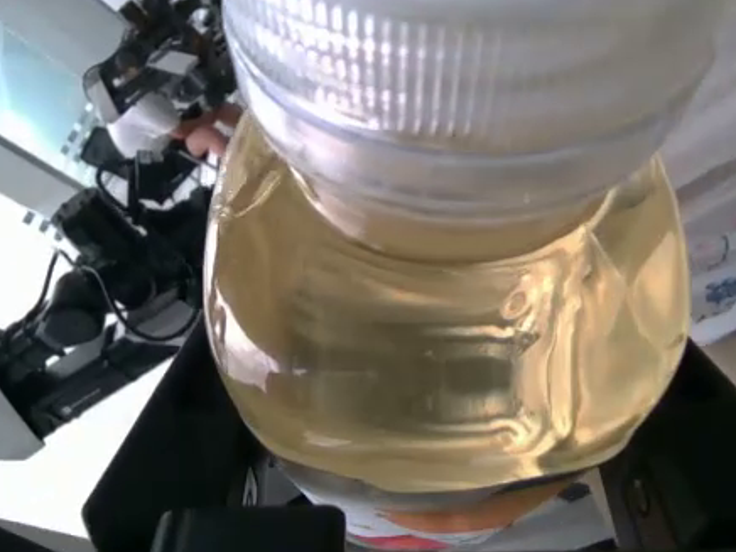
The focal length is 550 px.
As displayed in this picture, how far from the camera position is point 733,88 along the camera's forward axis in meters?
0.452

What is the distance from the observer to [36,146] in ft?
9.814

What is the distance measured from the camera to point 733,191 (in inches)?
18.39

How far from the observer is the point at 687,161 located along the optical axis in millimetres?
479

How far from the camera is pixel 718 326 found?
37.1 centimetres

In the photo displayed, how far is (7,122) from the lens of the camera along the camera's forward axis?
9.538ft
